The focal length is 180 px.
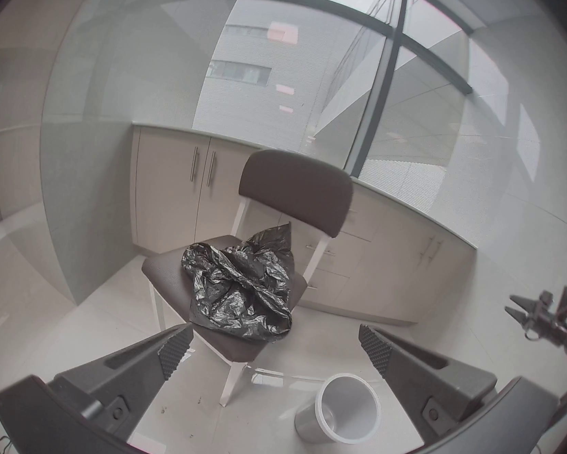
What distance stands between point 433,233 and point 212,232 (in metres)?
1.145

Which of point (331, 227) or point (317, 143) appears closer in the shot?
point (331, 227)

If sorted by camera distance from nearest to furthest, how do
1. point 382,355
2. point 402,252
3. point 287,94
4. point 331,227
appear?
point 382,355 < point 331,227 < point 402,252 < point 287,94

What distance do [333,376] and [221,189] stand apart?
827 millimetres

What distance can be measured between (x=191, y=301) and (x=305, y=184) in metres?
0.447

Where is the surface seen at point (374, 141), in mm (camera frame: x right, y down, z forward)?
(623, -589, 1083)

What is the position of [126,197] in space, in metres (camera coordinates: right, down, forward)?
(-0.796, -0.166, 0.705)

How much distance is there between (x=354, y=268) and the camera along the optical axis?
2.850 ft

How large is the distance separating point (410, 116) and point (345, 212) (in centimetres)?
114.8

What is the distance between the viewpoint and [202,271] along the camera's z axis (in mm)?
354

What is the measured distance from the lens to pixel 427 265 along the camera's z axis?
2.796ft

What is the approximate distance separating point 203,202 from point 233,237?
0.783 feet

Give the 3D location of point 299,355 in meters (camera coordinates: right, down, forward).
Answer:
(0.085, 0.614, 0.727)

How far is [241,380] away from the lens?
0.541 m

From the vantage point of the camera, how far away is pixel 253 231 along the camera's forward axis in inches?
31.71

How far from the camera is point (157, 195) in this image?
0.732 m

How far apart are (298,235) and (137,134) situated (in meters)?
0.908

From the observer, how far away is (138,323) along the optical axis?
56.0 cm

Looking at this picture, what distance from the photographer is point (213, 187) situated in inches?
28.59

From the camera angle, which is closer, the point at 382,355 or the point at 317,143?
the point at 382,355

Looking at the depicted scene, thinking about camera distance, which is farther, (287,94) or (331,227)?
(287,94)

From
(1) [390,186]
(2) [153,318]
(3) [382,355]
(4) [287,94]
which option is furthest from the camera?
(1) [390,186]

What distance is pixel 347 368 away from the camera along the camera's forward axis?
0.709 meters
